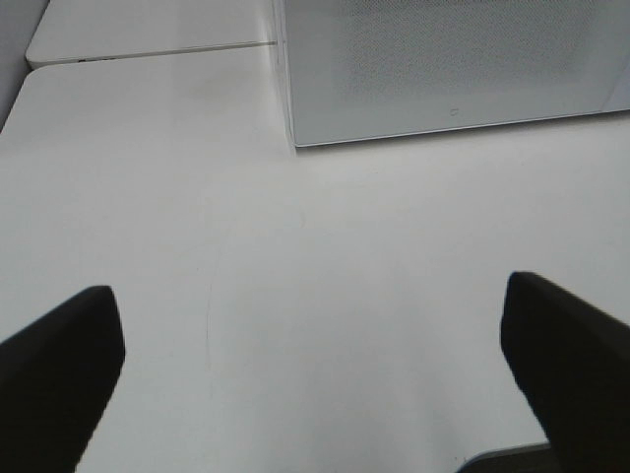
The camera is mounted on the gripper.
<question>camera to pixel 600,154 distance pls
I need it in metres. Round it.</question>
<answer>Maybe 0.53 m.</answer>
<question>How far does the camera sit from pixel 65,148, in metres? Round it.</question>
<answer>0.57 m from the camera.</answer>
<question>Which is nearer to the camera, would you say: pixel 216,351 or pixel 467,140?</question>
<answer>pixel 216,351</answer>
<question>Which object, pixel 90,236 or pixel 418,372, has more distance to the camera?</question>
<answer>That's pixel 90,236.</answer>
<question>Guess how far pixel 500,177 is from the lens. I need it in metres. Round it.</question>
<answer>0.51 m from the camera.</answer>
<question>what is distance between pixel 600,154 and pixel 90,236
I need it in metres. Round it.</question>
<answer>Somewhere around 0.54 m.</answer>
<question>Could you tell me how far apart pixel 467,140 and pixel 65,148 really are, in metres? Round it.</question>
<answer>Around 0.47 m.</answer>
